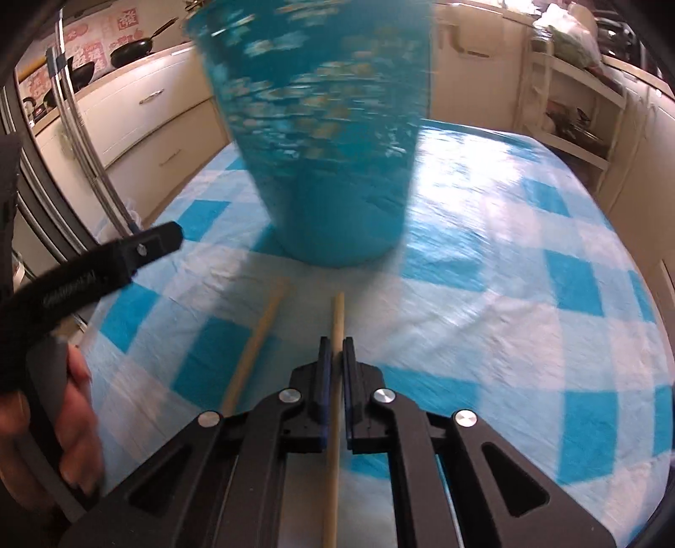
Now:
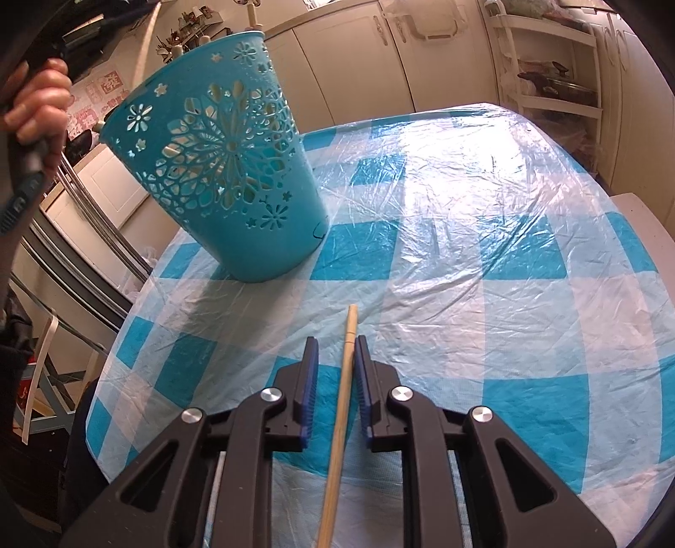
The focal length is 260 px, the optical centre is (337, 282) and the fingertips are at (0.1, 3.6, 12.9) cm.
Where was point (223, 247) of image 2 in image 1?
[291, 214]
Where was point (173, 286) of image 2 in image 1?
[188, 250]
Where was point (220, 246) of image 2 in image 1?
[288, 212]
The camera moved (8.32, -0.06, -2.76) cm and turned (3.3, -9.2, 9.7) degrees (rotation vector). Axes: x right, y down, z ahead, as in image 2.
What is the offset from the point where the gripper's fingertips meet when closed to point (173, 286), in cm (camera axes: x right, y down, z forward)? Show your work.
Same point in image 1: (188, 250)
Lens distortion: too large to triangulate
Depth ≈ 24.4 cm
Right of the camera ≈ -18.1 cm
Down from the camera ≈ 0.5 cm
Offset = (right, down, depth) - fingertips = (-18.1, 0.5, 24.4) - (0.1, 3.6, 12.9) = (-18.2, -3.1, 11.5) cm
Would closing now pinch that exact spot? no
